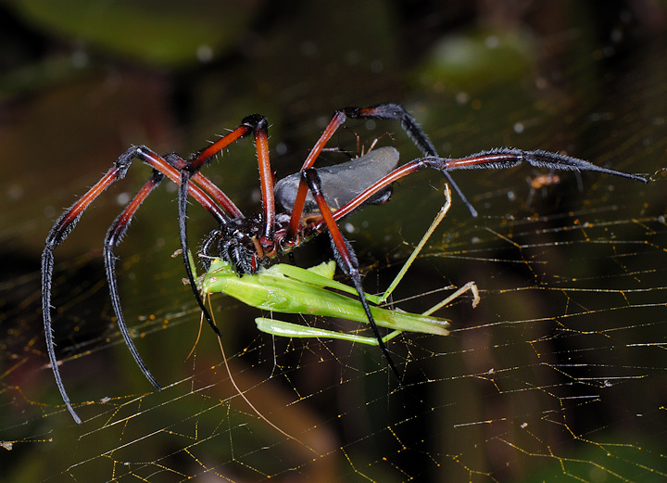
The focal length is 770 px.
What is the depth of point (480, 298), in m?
0.15
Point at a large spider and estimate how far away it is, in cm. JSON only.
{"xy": [273, 224], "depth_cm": 16.7}
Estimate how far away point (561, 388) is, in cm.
12.8
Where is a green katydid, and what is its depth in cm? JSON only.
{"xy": [325, 298], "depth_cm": 15.2}
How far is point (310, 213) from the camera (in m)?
0.17
